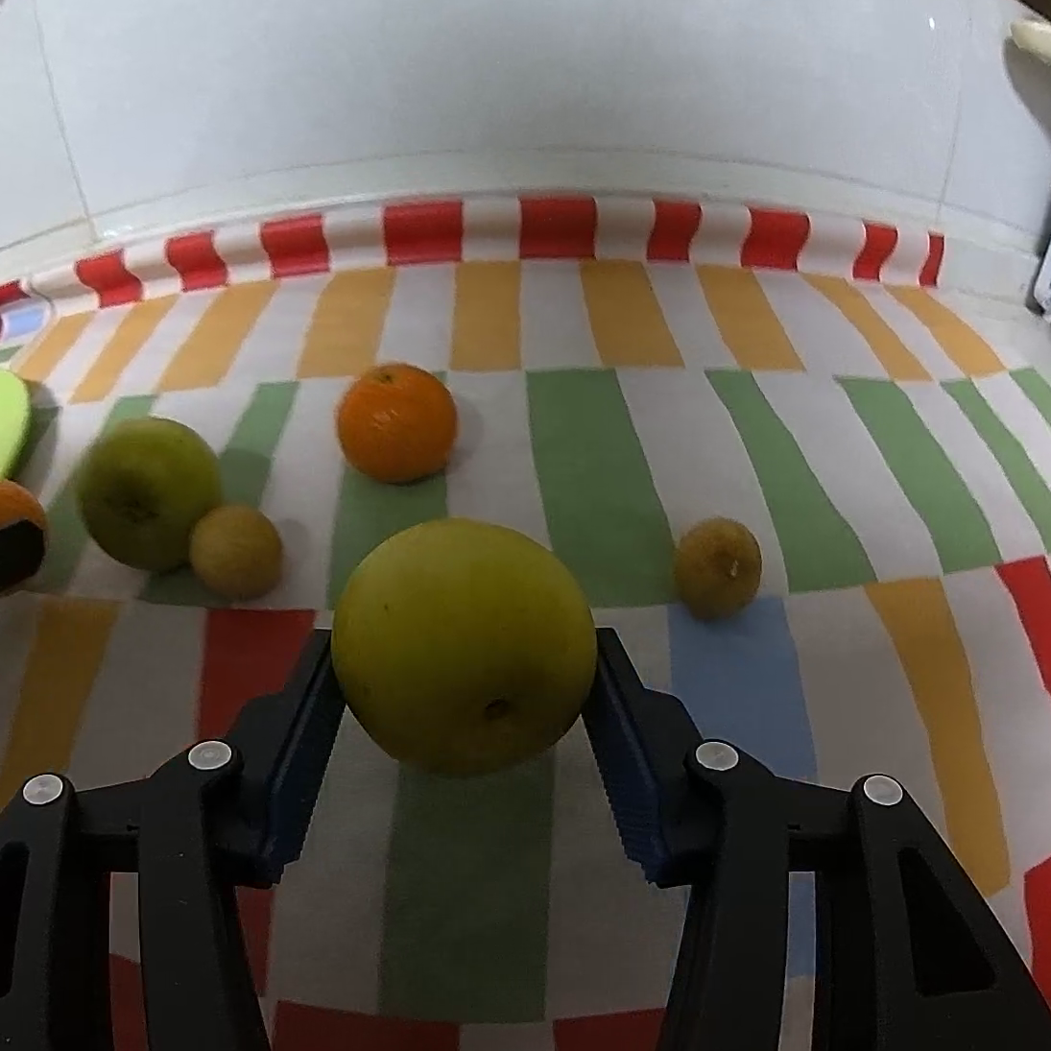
**When you look at this photo, can you tell me which of the two, the green apple-like fruit @ (146, 483) or the large yellow-green round fruit @ (461, 643), is positioned farther away from the camera that took it?**
green apple-like fruit

**Let's figure out how wide the large yellow-green round fruit @ (461, 643) is. Report lengths in centimeters. Just the number.**
4.4

